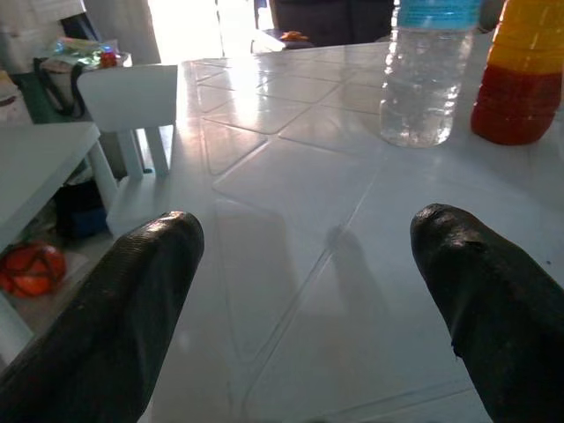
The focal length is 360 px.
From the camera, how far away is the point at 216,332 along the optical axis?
16.1 centimetres

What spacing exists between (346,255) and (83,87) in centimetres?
104.2

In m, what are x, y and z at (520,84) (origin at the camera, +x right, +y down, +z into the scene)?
(0.195, -0.105, 0.291)

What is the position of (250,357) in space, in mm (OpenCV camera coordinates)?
(-14, 61, 149)

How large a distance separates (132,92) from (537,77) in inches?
38.68

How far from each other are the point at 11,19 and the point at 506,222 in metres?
1.649

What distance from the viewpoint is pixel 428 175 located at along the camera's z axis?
27.3cm

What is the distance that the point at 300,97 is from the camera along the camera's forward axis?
45.9 centimetres

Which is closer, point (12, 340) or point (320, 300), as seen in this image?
point (320, 300)

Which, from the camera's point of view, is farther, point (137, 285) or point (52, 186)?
point (52, 186)

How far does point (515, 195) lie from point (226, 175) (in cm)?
21.3

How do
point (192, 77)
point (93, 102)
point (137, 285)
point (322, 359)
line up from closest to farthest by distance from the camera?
point (137, 285), point (322, 359), point (192, 77), point (93, 102)

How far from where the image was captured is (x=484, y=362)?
0.230 feet

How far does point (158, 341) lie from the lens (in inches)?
2.93

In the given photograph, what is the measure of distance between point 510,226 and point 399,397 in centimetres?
14.0

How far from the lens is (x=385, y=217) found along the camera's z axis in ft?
0.755

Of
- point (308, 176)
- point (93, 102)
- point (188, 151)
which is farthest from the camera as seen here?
point (93, 102)

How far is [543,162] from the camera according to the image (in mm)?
284

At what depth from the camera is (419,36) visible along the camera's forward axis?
0.265 m

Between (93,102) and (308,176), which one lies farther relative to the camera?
(93,102)

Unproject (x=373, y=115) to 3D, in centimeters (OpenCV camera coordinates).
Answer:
(9.8, -10.5, 39.0)

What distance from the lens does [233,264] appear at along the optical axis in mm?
198

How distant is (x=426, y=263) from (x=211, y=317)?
11.0cm
